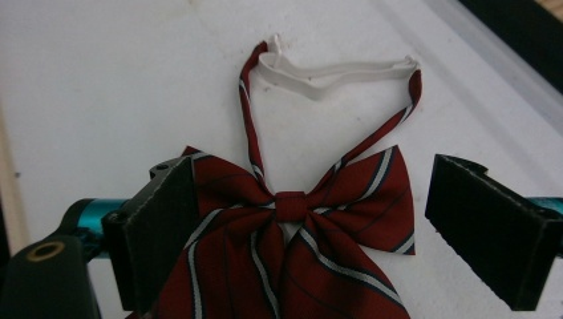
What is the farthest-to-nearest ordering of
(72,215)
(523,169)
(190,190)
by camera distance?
(523,169), (190,190), (72,215)

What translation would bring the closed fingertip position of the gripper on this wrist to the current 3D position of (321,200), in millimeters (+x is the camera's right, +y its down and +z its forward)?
(12, 15, 36)

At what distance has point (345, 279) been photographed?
0.452 feet

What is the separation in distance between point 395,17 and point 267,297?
208 mm

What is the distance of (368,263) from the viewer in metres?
0.138

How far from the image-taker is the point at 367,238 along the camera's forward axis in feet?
0.484

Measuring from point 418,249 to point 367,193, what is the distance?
0.041 m

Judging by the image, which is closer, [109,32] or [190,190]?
[190,190]

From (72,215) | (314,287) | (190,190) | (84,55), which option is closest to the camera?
(72,215)

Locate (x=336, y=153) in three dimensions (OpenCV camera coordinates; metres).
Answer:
(0.033, -0.003, 0.171)

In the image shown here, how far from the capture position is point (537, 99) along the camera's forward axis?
0.615ft

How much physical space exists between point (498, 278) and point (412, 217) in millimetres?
79

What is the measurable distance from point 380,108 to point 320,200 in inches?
3.02

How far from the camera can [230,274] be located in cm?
13.8

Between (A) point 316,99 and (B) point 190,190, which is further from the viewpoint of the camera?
(A) point 316,99

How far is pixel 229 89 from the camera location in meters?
0.187

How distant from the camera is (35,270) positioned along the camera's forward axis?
5.2 cm

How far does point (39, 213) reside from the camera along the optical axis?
0.510 ft

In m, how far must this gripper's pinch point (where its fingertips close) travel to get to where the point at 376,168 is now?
0.054

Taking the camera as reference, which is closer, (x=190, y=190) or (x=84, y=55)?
(x=190, y=190)

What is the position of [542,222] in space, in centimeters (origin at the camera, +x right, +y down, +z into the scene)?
(5.6, 1.4, 6.1)

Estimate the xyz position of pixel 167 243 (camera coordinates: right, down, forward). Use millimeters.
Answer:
(-32, 24, 80)

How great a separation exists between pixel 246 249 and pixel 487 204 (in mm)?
106

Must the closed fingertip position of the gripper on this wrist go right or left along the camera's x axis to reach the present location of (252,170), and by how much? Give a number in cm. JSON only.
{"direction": "left", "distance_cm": 2.5}

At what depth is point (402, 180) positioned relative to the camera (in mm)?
152

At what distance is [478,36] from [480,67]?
0.029 m

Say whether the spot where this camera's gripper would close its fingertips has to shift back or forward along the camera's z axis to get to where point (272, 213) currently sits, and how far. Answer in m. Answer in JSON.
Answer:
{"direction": "forward", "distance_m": 0.032}
